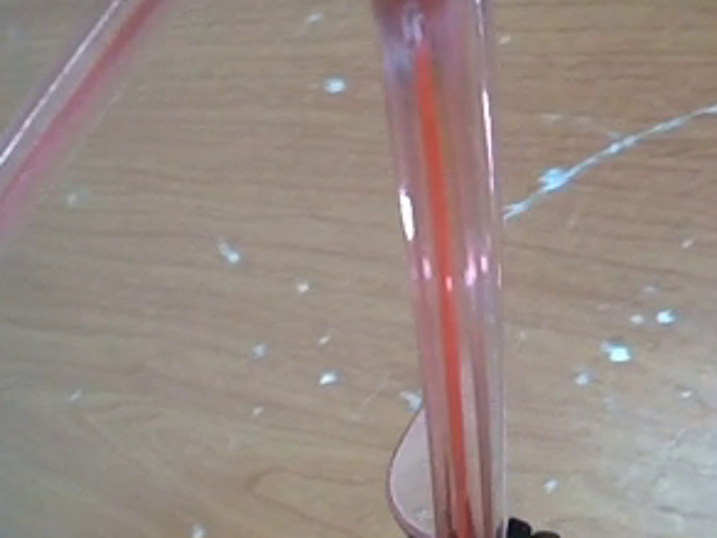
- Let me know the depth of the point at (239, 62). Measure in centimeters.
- Depth: 27.3 cm.
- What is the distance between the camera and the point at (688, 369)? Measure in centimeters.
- It's 19.4 cm away.
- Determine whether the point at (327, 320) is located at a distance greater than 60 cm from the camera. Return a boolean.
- False
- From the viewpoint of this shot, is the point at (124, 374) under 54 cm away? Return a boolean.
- True
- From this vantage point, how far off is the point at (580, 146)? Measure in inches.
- Roughly 7.9 in.
